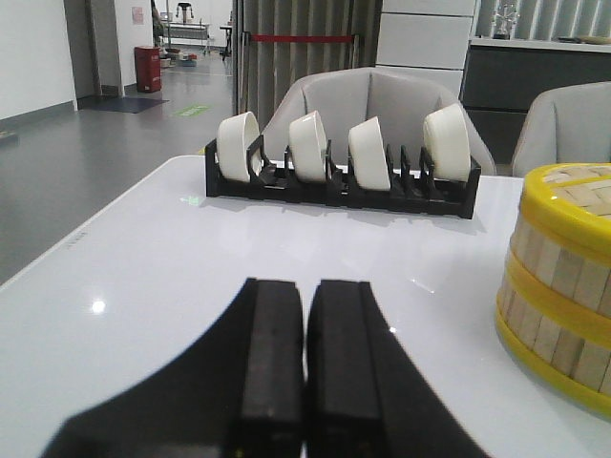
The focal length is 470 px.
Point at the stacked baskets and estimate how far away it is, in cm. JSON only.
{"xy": [562, 286], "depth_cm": 35.5}
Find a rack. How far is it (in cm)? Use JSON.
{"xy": [344, 181], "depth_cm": 75.2}
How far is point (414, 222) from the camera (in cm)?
67.4
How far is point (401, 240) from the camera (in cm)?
61.5
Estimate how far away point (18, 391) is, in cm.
34.4
